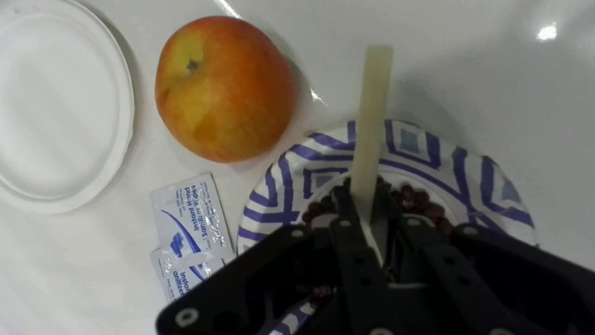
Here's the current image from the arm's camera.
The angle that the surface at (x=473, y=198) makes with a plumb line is 31°.
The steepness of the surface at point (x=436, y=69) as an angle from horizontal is 0°.
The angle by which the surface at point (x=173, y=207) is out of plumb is 84°.
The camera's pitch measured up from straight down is 13°.
